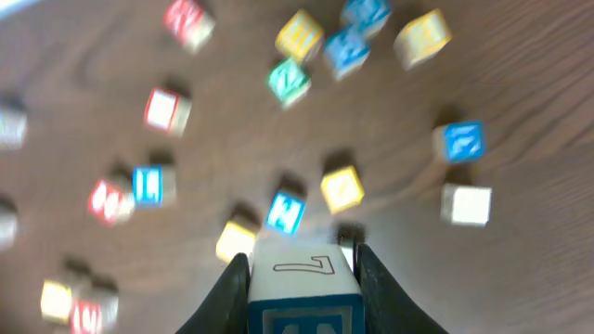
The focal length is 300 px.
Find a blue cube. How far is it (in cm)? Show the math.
Location: (285, 214)
Endpoints: (279, 230), (293, 194)
Size in the image = √((293 - 279)² + (230 - 194)²) = 39 px
Physical size ≈ 3.6 cm
Distance from the camera = focal length × physical size / size in the image = 300 × 3.6 / 39 = 27.7 cm
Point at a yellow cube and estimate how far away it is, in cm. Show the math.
Location: (341, 184)
Endpoints: (325, 196), (359, 182)
Size in the image = √((359 - 325)² + (196 - 182)²) = 37 px
Physical size ≈ 3.4 cm
Distance from the camera = focal length × physical size / size in the image = 300 × 3.4 / 37 = 27.6 cm
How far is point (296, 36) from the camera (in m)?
0.274
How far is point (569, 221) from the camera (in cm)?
28.8
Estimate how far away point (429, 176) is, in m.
0.297
